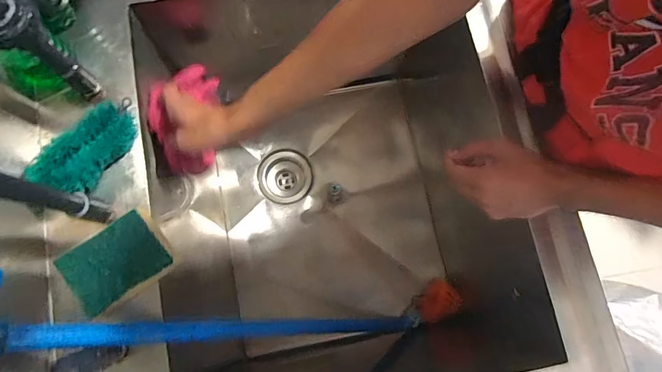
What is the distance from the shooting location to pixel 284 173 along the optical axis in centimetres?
84.6

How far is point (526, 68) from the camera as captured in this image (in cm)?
41.8

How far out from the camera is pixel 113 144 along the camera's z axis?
422 millimetres

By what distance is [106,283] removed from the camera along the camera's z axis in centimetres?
38.7

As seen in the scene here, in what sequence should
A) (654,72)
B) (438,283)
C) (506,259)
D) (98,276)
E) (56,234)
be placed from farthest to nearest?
(506,259), (438,283), (56,234), (98,276), (654,72)

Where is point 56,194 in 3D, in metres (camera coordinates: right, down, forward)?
(-0.247, 0.007, 0.343)

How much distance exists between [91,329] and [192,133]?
20.9 cm

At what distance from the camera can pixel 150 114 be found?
1.531 ft

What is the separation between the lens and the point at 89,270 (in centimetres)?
38.7

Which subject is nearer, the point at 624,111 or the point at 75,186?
the point at 624,111

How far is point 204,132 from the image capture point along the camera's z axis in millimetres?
411

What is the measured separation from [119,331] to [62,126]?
27.7cm

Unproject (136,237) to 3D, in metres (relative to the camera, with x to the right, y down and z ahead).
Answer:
(-0.205, 0.055, 0.403)

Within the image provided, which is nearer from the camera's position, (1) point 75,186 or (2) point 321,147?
(1) point 75,186

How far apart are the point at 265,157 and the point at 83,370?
1.723 ft

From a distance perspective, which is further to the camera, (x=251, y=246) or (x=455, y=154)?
(x=251, y=246)

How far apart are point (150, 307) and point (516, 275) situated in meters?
0.685

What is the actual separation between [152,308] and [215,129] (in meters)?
0.212

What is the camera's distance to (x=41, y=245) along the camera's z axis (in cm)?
42.0

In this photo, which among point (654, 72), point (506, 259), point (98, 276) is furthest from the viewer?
point (506, 259)

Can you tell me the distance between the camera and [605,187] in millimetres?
381

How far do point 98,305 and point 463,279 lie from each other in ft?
2.149

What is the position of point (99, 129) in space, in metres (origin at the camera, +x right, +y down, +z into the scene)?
(-0.253, -0.062, 0.418)
